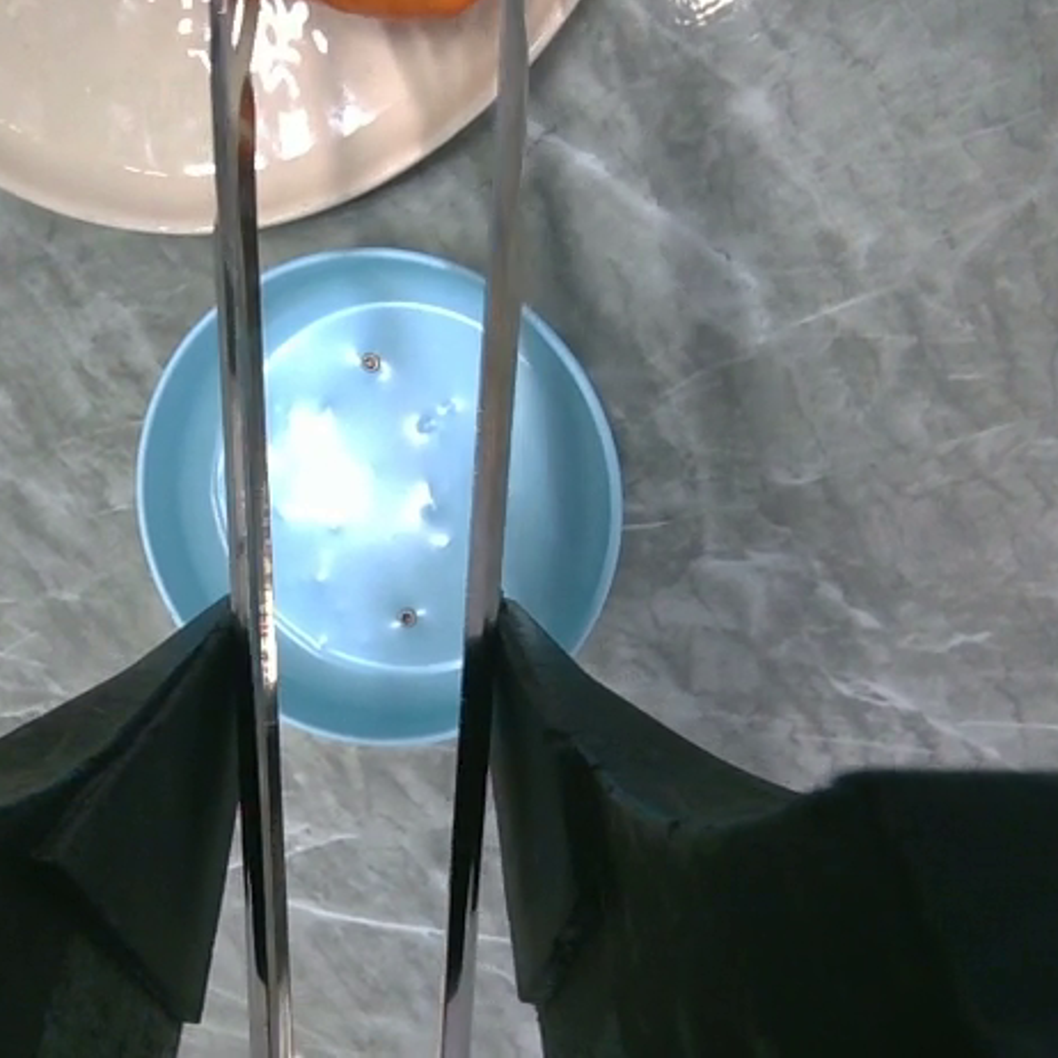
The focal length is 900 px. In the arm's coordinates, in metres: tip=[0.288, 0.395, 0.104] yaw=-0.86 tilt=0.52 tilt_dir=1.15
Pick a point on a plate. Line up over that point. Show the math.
Plate: pixel (53, 74)
Going straight down, the gripper lands at: (456, 457)
Error right in the picture ≈ -0.095 m
Error up in the picture ≈ 0.086 m
Picture right, in the arm's axes = (cos(yaw), sin(yaw)) = (cos(-0.86), sin(-0.86)) = (0.652, -0.758)
Picture up, in the arm's axes = (-sin(yaw), cos(yaw)) = (0.758, 0.652)
Move = error right × picture right + error up × picture up = -0.095 × (0.652, -0.758) + 0.086 × (0.758, 0.652) = (0.003, 0.128) m
Target = tip + move = (0.288, 0.395) + (0.003, 0.128) = (0.291, 0.523) m
Length of the move = √(0.003² + 0.128²) = 0.128 m
Lined up before the move (within 0.02 m)? 0.128 ≥ 0.02, so no
